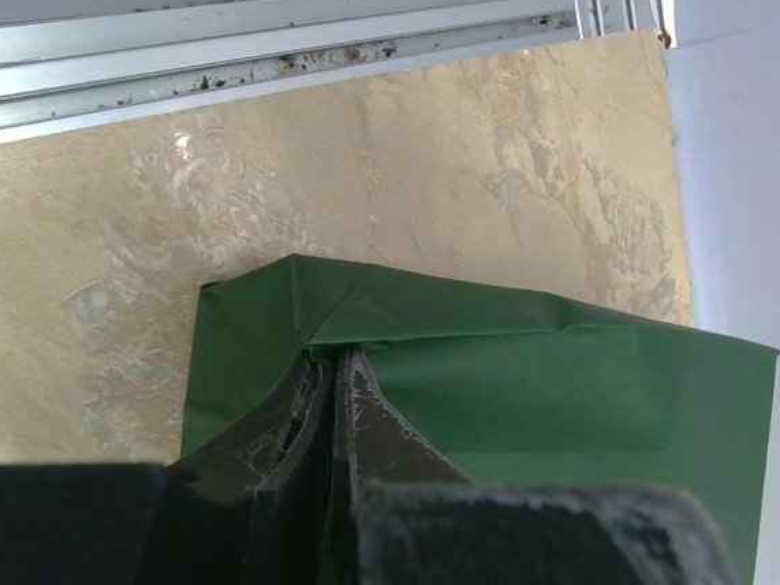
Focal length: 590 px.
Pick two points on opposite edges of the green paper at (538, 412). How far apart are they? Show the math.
True span ≈ 20.6 cm
Opposite edges: (194, 333), (764, 464)
Apparent span = √((764 − 194)² + (464 − 333)²) = 585 px
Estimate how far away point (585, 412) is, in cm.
18.2
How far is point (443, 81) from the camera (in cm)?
25.9
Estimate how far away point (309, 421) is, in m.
0.096
